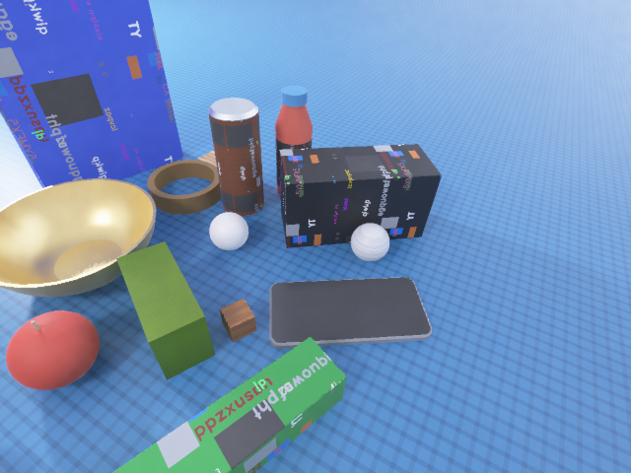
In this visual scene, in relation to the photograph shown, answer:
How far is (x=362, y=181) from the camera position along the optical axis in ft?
1.225

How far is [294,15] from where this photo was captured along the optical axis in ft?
4.286

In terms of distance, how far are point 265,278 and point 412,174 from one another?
190 mm

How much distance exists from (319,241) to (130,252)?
7.74 inches

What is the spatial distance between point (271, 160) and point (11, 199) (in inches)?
13.53

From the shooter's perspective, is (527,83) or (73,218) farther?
(527,83)

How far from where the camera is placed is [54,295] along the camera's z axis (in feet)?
1.040

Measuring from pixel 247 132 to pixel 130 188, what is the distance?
0.150 m

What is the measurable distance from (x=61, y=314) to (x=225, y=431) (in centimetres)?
16.1

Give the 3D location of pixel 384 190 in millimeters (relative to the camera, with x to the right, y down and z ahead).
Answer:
(73, -49, 386)

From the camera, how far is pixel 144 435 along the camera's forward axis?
0.268m

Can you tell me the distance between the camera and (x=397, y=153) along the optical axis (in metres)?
0.414

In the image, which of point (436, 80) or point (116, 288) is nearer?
point (116, 288)

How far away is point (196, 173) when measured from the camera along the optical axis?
514 mm

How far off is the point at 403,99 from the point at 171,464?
75.3cm

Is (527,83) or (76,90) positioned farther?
(527,83)

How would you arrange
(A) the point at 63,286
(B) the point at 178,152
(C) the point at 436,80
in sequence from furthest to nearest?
(C) the point at 436,80 > (B) the point at 178,152 > (A) the point at 63,286

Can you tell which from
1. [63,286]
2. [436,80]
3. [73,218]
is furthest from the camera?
[436,80]

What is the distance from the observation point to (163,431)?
0.271 metres

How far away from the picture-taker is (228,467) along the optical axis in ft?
0.726

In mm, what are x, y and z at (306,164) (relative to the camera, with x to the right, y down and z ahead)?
(-10, -78, 388)

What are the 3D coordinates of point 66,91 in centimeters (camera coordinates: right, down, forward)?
(-28.0, -16.4, 40.8)

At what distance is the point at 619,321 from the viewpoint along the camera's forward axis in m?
0.365
